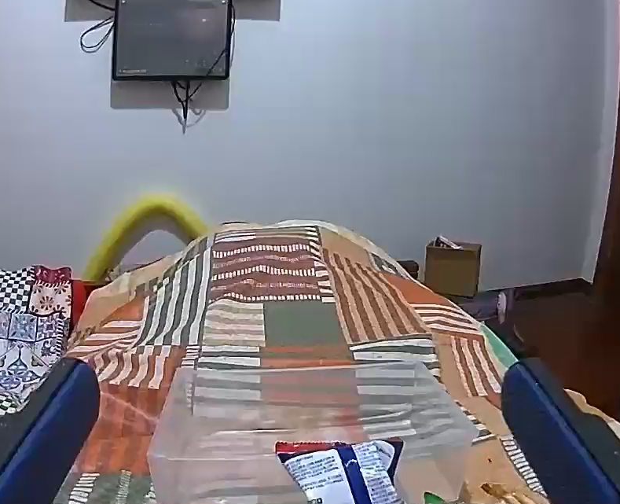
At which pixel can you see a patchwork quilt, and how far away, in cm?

[301, 299], 74 centimeters

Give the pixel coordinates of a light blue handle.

not visible

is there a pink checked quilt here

no

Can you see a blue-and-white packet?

yes

